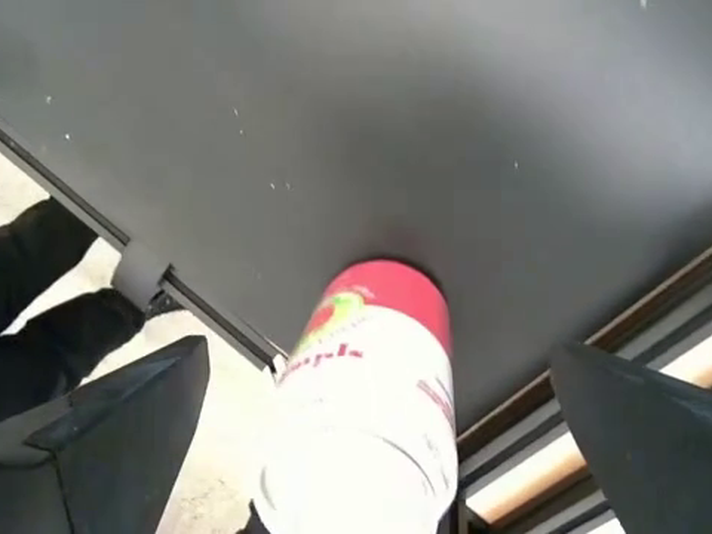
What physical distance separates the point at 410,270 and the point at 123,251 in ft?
0.54

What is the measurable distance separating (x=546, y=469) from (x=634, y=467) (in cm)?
21.0

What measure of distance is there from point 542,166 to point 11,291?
3.574 ft

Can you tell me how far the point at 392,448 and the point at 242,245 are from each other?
6.11 inches

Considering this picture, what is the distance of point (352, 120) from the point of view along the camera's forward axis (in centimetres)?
22.4

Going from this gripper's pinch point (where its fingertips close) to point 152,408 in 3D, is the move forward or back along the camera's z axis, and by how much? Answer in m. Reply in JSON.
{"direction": "back", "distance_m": 0.031}

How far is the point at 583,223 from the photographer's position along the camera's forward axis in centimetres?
22.4

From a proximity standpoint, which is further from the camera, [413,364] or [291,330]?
[291,330]

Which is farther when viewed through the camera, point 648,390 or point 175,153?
point 175,153

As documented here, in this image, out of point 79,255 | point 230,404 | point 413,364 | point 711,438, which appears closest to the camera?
point 711,438

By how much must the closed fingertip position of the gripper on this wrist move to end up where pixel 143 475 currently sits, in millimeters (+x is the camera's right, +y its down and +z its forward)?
(-41, 15, -33)

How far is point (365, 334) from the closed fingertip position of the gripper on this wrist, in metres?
0.07

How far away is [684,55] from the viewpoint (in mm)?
194

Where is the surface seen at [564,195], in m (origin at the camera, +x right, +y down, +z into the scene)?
(0.094, -0.032, 0.221)

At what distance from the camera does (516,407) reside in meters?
0.26

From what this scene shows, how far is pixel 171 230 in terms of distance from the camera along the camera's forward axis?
0.26 meters

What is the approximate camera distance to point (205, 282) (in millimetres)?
273

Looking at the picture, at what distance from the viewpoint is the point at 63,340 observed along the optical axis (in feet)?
3.27

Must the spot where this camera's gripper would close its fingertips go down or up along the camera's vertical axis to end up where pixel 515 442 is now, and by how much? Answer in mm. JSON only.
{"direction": "down", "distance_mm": 77}

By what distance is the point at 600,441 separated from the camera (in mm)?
92

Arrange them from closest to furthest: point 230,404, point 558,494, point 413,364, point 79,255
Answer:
1. point 413,364
2. point 558,494
3. point 79,255
4. point 230,404

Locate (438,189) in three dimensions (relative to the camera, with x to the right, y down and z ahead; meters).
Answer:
(0.039, -0.037, 0.230)

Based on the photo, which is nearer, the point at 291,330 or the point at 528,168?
the point at 528,168

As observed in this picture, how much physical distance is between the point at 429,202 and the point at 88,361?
1.05 metres

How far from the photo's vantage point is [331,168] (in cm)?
23.4

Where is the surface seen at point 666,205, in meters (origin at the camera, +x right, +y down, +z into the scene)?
(0.135, -0.027, 0.214)

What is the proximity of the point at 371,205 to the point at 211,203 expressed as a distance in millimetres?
86
